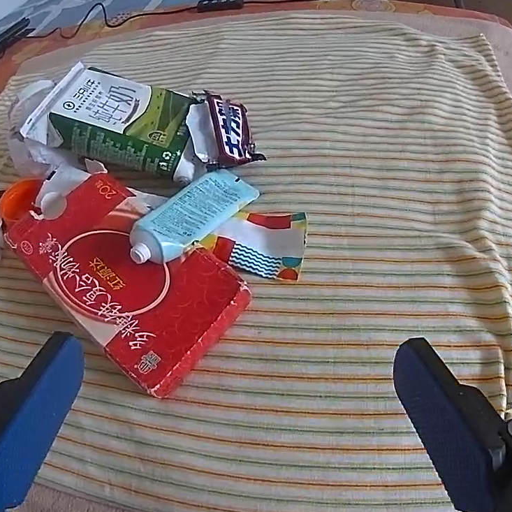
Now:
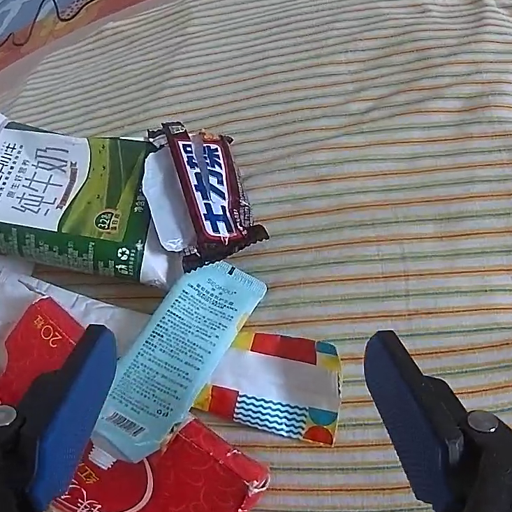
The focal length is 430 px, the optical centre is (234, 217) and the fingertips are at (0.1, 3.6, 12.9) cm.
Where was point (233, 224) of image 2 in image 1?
[243, 152]
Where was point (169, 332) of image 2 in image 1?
[195, 196]
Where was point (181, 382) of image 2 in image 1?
[201, 221]
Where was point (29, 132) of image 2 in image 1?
[107, 75]
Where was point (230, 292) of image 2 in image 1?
[236, 189]
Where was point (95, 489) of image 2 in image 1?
[119, 293]
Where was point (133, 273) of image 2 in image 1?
[170, 170]
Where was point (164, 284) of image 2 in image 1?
[190, 179]
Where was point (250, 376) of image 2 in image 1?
[244, 234]
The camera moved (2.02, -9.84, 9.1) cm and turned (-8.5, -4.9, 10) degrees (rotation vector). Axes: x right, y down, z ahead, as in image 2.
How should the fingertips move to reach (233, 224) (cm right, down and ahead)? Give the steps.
In image 1: (243, 152)
Lens distortion: small
With the camera's turn undone = (243, 152) rotated by (8.5, 4.9, -10) degrees = (263, 81)
Shift in y = 81 - 224 = -143 px
Pixels from centre = 81 - 217 = -136 px
Depth = (focal length * move down - pixels from centre * move ahead) / shift = (430 * (-9.84) - (-136) * 9.1) / (-143) = (-4231.2 - (-1237.6)) / (-143) = -2993.6 / (-143) = 20.9 cm
Right of the camera = (x - centre x) * depth / focal length = (233 - 234) * 20.9 / 430 = 0.0 cm
Down from the camera = (y - centre y) * depth / focal length = (224 - 217) * 20.9 / 430 = 0.3 cm
Offset = (right, down, depth) - fingertips = (0.0, 0.3, 20.9) - (0.1, 3.6, 12.9) = (-0.1, -3.3, 8.0) cm
Between the fingers? no
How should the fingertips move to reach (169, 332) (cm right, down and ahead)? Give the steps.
In image 1: (195, 196)
Lens distortion: small
With the camera's turn undone = (195, 196) rotated by (8.5, 4.9, -10) degrees = (223, 136)
Shift in y = 136 - 332 = -196 px
Pixels from centre = 136 - 217 = -81 px
Depth = (focal length * move down - pixels from centre * move ahead) / shift = (430 * (-9.84) - (-81) * 9.1) / (-196) = (-4231.2 - (-737.1)) / (-196) = -3494.1 / (-196) = 17.8 cm
Right of the camera ~ -2.8 cm
Down from the camera ~ 4.9 cm
Offset = (right, down, depth) - fingertips = (-2.8, 4.9, 17.8) - (0.1, 3.6, 12.9) = (-2.9, 1.3, 4.9) cm
Between the fingers? no
